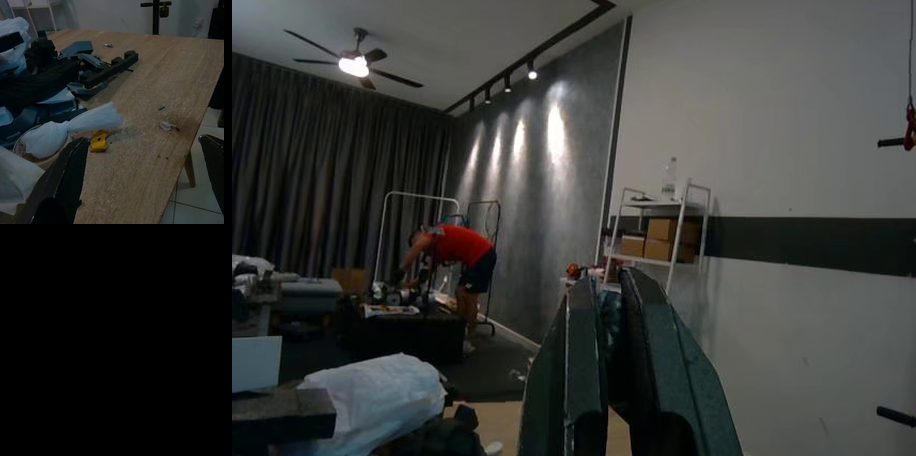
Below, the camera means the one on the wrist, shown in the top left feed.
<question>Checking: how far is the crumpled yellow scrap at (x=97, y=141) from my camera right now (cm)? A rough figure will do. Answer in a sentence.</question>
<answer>The crumpled yellow scrap at (x=97, y=141) sits 29 centimeters from the camera.</answer>
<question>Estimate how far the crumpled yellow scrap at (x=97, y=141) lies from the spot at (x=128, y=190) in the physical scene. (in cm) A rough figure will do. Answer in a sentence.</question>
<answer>The real-world distance between the spot at (x=128, y=190) and the crumpled yellow scrap at (x=97, y=141) is approximately 9 centimeters.</answer>
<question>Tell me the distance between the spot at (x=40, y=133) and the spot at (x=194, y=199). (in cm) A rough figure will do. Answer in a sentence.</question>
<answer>Measured point to point, the spot at (x=40, y=133) and the spot at (x=194, y=199) are 86 centimeters apart.</answer>
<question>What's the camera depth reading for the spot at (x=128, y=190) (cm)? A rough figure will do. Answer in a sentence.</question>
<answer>The spot at (x=128, y=190) has a depth from the camera of 23 centimeters.</answer>
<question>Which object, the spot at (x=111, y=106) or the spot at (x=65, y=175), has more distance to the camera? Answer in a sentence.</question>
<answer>Comparing how far the spot at (x=111, y=106) and the spot at (x=65, y=175) are from the camera, the farther is the spot at (x=111, y=106).</answer>
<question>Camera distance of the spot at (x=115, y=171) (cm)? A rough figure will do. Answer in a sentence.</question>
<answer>Relative to the camera, the spot at (x=115, y=171) sits at a depth of 25 centimeters.</answer>
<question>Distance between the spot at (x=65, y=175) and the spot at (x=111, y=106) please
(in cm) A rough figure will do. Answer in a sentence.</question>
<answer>The Euclidean distance from the spot at (x=65, y=175) to the spot at (x=111, y=106) measures 22 centimeters.</answer>
